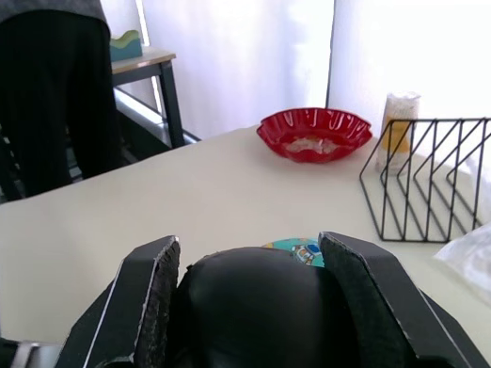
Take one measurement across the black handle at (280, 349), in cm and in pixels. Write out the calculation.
Physical size ≈ 3.8 cm
Endpoints: (170, 349), (354, 349)
Size in the image = 354 − 170 = 184 px
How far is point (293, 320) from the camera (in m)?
0.07
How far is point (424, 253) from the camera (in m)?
0.52
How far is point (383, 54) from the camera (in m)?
0.85
